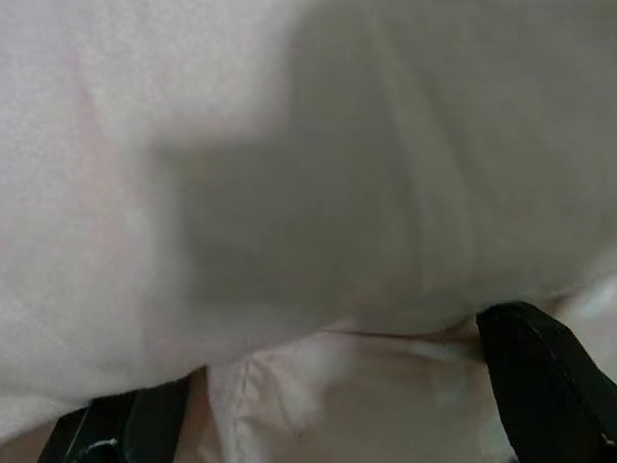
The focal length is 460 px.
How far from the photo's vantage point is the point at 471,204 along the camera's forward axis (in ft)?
0.225

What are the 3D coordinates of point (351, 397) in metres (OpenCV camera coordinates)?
(0.009, 0.037, 0.100)

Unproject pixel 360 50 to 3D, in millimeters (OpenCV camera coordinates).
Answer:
(7, -24, 62)

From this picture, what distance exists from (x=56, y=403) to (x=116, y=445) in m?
0.014

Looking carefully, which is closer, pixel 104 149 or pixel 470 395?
pixel 104 149

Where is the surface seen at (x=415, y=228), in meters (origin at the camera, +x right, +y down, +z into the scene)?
(0.016, 0.000, 0.067)

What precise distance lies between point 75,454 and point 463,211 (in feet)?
0.210

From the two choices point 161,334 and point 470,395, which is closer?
point 161,334

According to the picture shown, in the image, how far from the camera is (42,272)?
6.0 cm

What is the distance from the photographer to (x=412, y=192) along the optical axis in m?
0.066

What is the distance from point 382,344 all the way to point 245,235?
0.172ft

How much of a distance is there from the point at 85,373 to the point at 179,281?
0.066 feet

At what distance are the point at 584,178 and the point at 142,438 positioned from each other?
79 millimetres

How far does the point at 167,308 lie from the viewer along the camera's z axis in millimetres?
64

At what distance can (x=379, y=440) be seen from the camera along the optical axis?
10.8cm

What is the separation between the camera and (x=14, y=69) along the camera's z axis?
2.23 inches

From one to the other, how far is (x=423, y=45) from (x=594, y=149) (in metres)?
0.034

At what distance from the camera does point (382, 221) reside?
0.218 ft

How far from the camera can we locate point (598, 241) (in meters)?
0.079

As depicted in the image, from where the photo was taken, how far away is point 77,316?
0.200 ft
